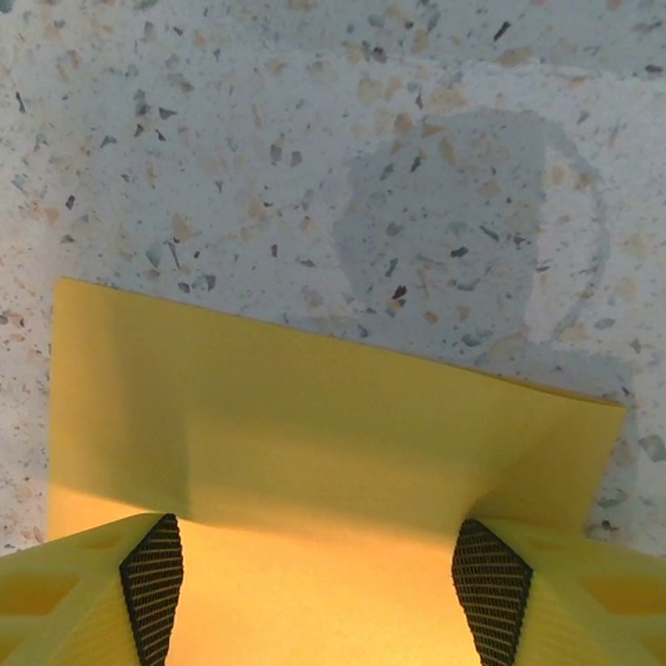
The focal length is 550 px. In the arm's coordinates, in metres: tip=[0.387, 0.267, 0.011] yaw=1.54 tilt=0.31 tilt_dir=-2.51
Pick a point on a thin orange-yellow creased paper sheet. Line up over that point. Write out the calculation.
Thin orange-yellow creased paper sheet: pixel (323, 465)
Going straight down, the gripper lands at: (326, 530)
Gap right in the image ≈ 0.000 m
Gap up in the image ≈ 0.013 m
Image right, in the arm's axes = (cos(yaw), sin(yaw)) = (cos(1.54), sin(1.54)) = (0.031, 1.000)
Image up, in the arm's axes = (-sin(yaw), cos(yaw)) = (-1.000, 0.031)
Move = gap right * image right + gap up * image up = 0.000 * (0.031, 1.000) + 0.013 * (-1.000, 0.031) = (-0.013, 0.000) m
Goal = tip + move = (0.387, 0.267) + (-0.013, 0.000) = (0.374, 0.267) m
Distance to move = sqrt((-0.013)^2 + 0.000^2) = 0.013 m
Lined up to begin with (within 0.02 m)? 0.013 < 0.02, so yes
